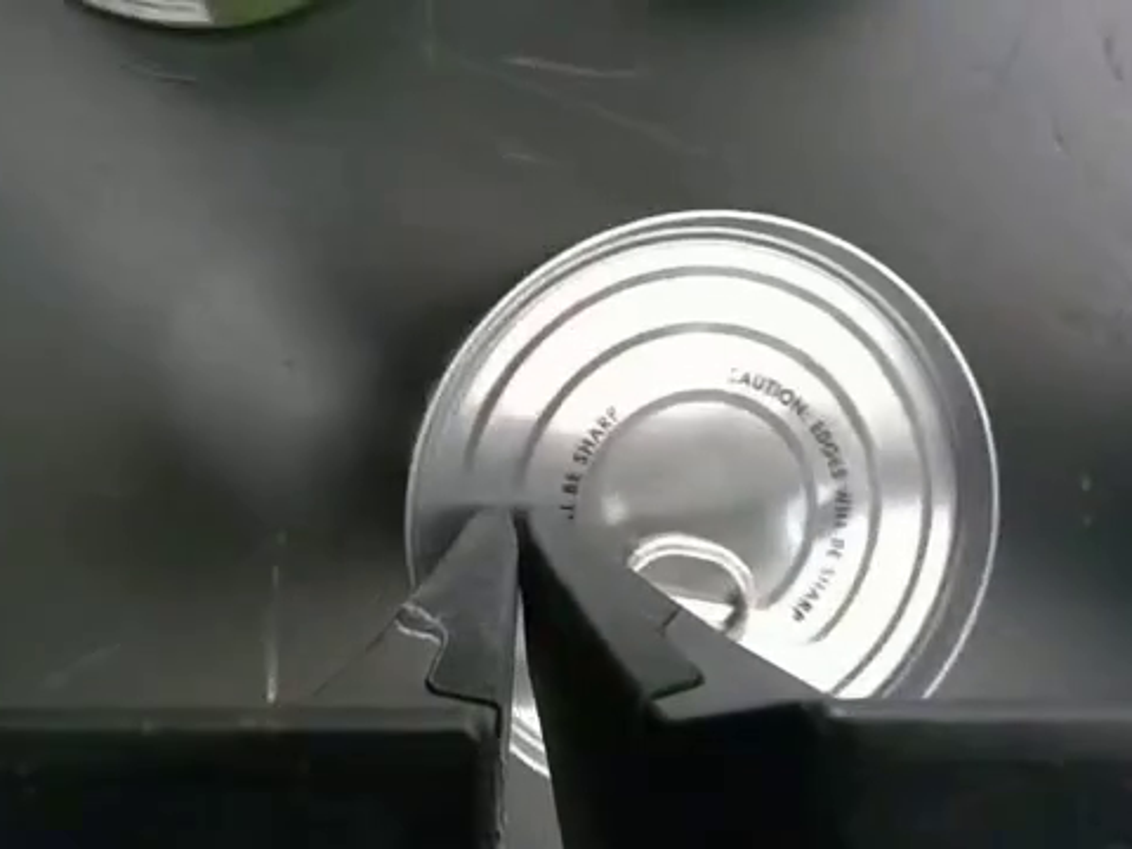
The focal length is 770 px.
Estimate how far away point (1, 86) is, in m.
0.122
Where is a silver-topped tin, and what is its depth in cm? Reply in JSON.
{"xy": [708, 390], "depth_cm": 12.7}
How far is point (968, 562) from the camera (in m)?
0.135
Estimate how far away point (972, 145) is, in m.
0.135
